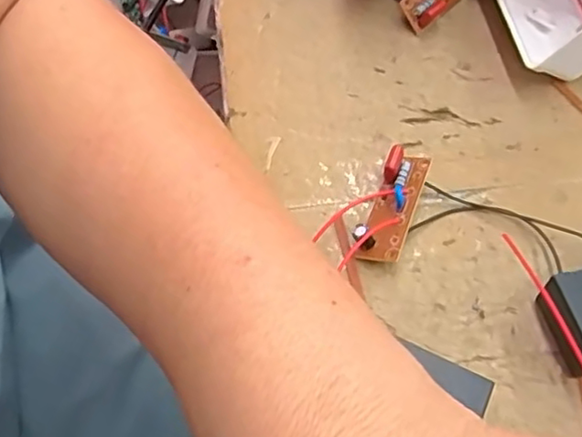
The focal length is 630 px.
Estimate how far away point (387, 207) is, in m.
0.216
